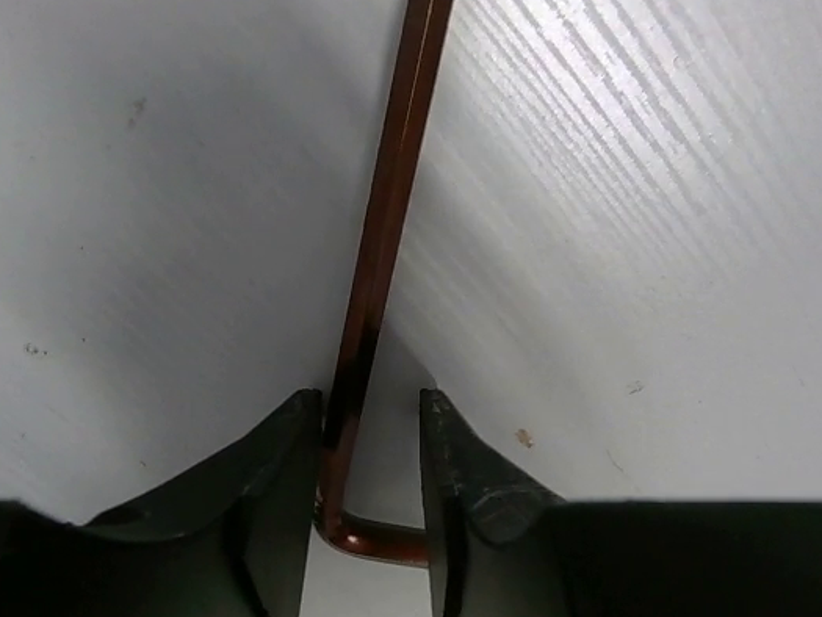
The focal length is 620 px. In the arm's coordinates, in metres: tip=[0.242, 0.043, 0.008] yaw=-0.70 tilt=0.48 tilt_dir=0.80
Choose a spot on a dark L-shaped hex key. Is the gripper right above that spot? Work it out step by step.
Dark L-shaped hex key: at (387, 187)
Where the gripper would land: (368, 402)
Error right in the picture ≈ 0.004 m
Error up in the picture ≈ 0.052 m
Picture right, in the arm's axes = (cos(yaw), sin(yaw)) = (cos(-0.70), sin(-0.70)) = (0.765, -0.644)
Picture up, in the arm's axes = (-sin(yaw), cos(yaw)) = (0.644, 0.765)
Move = error right × picture right + error up × picture up = 0.004 × (0.765, -0.644) + 0.052 × (0.644, 0.765) = (0.037, 0.037) m
Target = tip + move = (0.242, 0.043) + (0.037, 0.037) = (0.279, 0.080) m
Distance to move = √(0.037² + 0.037²) = 0.052 m
Lined up (within 0.02 m)? 0.052 ≥ 0.02, so no
